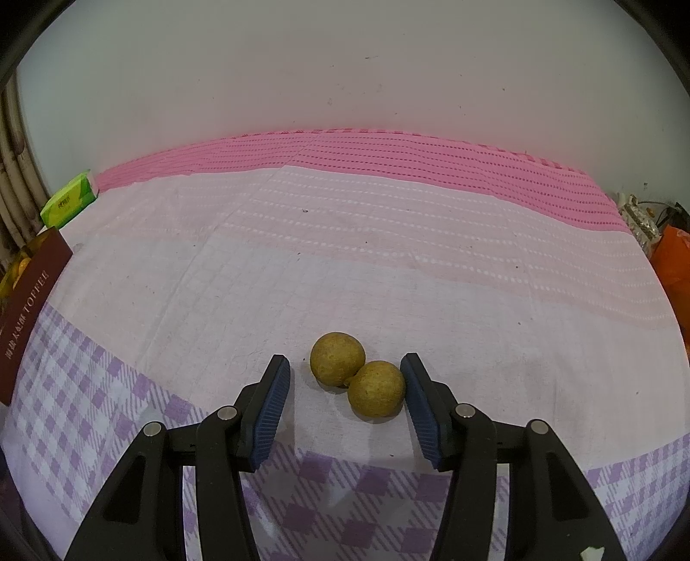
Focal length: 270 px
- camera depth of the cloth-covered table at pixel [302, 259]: 18 centimeters.
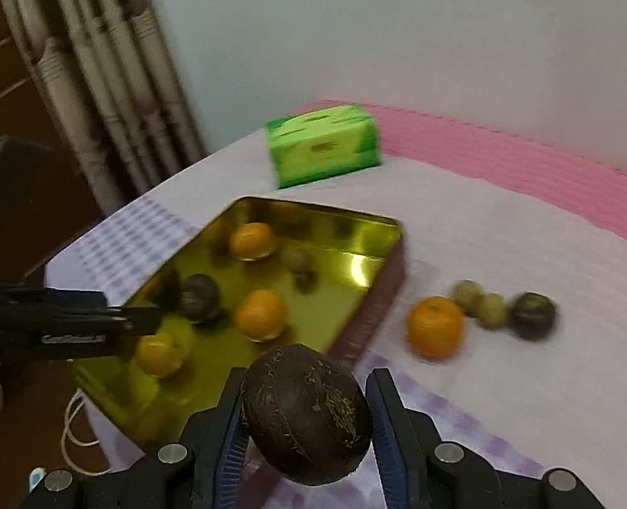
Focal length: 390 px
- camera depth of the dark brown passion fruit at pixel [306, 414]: 9 centimeters.
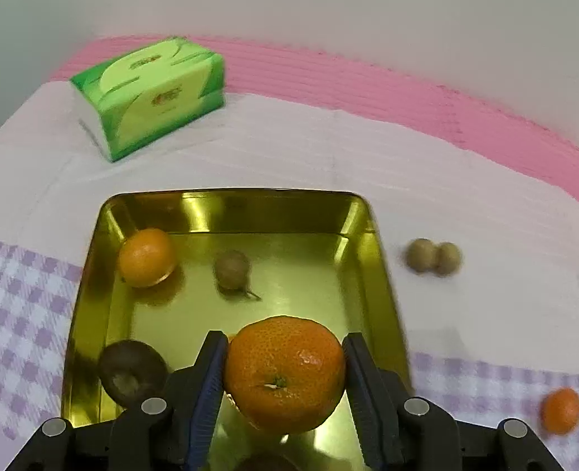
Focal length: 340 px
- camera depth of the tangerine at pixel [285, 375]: 10 centimeters.
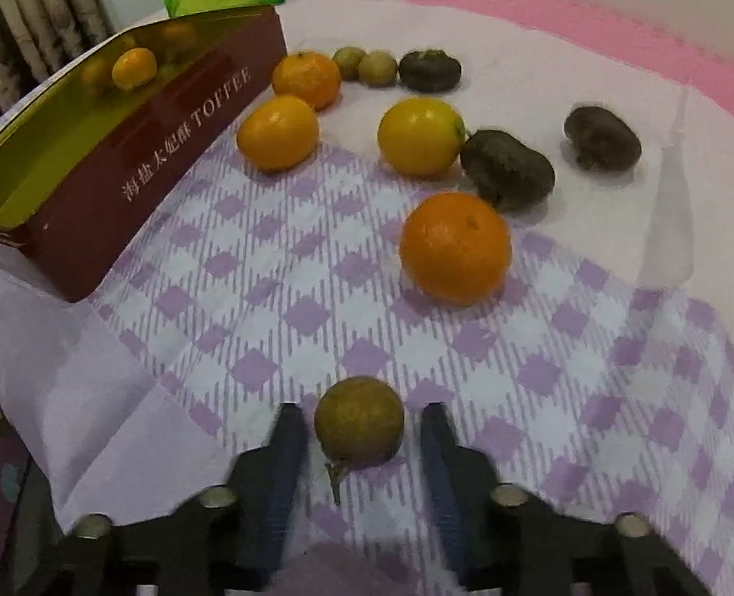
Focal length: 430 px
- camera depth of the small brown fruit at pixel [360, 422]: 11 centimeters.
